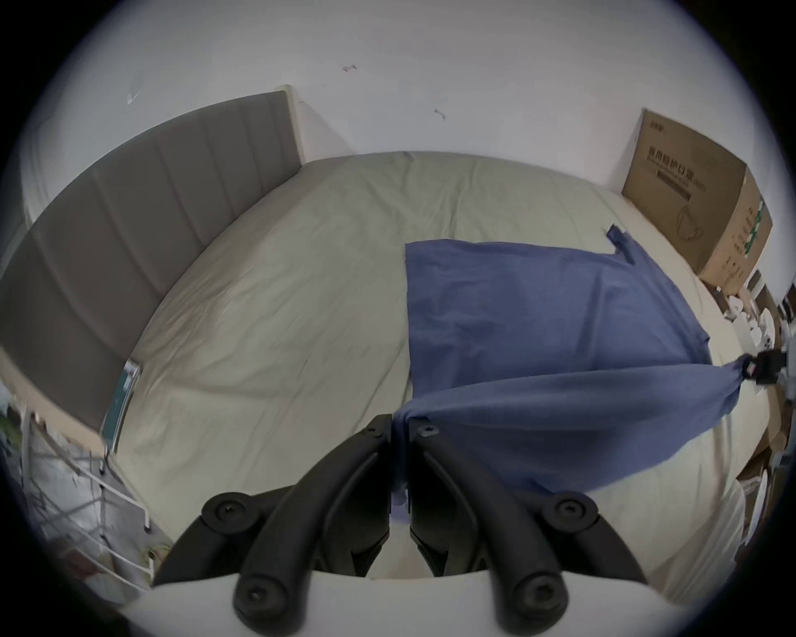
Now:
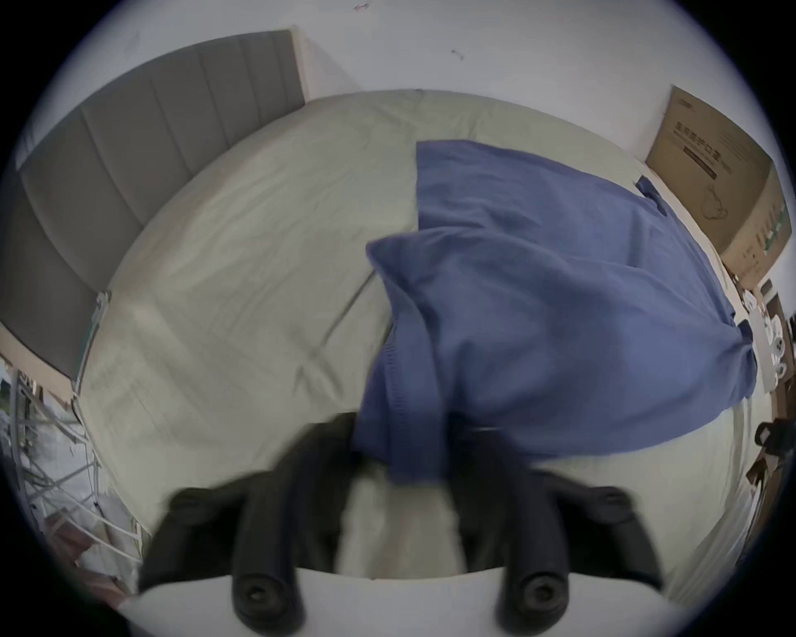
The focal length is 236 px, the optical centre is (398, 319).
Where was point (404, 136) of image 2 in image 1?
[395, 231]
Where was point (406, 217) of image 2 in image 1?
[401, 333]
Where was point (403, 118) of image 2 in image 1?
[393, 203]
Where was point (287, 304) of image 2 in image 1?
[321, 408]
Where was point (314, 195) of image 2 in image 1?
[326, 306]
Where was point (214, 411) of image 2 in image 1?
[275, 480]
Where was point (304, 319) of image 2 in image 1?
[335, 419]
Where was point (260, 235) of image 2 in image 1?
[288, 343]
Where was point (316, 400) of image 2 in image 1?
hidden
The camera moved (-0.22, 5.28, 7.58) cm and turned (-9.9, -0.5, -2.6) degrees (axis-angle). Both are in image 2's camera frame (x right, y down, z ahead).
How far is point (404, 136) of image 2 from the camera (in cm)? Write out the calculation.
In image 1: (395, 231)
Lens distortion: too large to triangulate
Estimated depth ~ 27.7 cm
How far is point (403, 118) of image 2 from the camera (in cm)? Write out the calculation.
In image 1: (393, 203)
Lens distortion: too large to triangulate
Estimated depth ~ 33.3 cm
